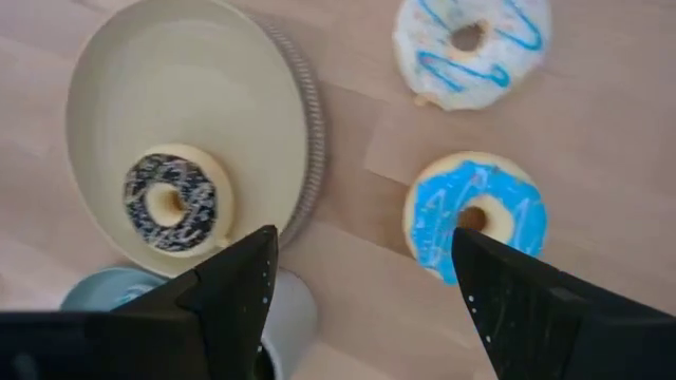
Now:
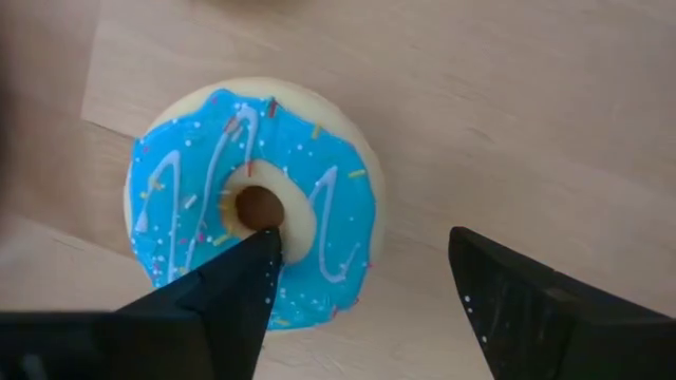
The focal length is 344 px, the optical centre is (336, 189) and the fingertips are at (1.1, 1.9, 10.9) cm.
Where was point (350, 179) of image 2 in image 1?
[537, 206]
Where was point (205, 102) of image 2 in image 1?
[458, 166]
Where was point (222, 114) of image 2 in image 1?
[468, 172]
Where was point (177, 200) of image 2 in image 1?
[441, 213]
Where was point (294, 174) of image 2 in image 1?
[505, 202]
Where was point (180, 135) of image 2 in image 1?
[446, 182]
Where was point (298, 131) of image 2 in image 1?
[508, 181]
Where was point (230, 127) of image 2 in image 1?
[473, 178]
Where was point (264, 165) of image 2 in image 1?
[488, 197]
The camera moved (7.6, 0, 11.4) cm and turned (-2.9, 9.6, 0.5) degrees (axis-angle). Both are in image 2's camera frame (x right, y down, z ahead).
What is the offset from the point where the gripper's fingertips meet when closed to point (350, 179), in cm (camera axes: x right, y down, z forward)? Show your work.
Same point in image 1: (537, 206)
Lens distortion: small
Without the rotation = (537, 206) rotated by (2.9, -9.6, -0.5) degrees = (466, 187)
Parallax in x = 466 - 350 = 116 px
Pixels from centre = 466 - 336 = 130 px
Depth = (focal length * move right - pixels from centre * move ahead) / parallax = (344 * 7.6 - 130 * 11.4) / 116 = (2614.4 - 1482) / 116 = 1132.4 / 116 = 9.8 cm
Right of the camera = (x - centre x) * depth / focal length = (350 - 336) * 9.8 / 344 = 0.4 cm
Down from the camera = (y - centre y) * depth / focal length = (179 - 189) * 9.8 / 344 = -0.3 cm
Offset = (right, down, depth) - fingertips = (0.4, -0.3, 9.8) - (1.1, 1.9, 10.9) = (-0.7, -2.2, -1.1) cm
Is that point where the fingertips would close? no
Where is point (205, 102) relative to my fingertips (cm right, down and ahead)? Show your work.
Same point in image 1: (458, 166)
Lens distortion: small
Without the rotation = (458, 166) rotated by (2.9, -9.6, -0.5) degrees = (396, 149)
Parallax in x = 396 - 205 = 191 px
Pixels from centre = 396 - 336 = 60 px
Depth = (focal length * move right - pixels from centre * move ahead) / parallax = (344 * 7.6 - 60 * 11.4) / 191 = (2614.4 - 684) / 191 = 1930.4 / 191 = 10.1 cm
Right of the camera = (x - centre x) * depth / focal length = (205 - 336) * 10.1 / 344 = -3.8 cm
Down from the camera = (y - centre y) * depth / focal length = (102 - 189) * 10.1 / 344 = -2.6 cm
Offset = (right, down, depth) - fingertips = (-3.8, -2.6, 10.1) - (1.1, 1.9, 10.9) = (-4.9, -4.5, -0.8) cm
Is that point where the fingertips would close? no
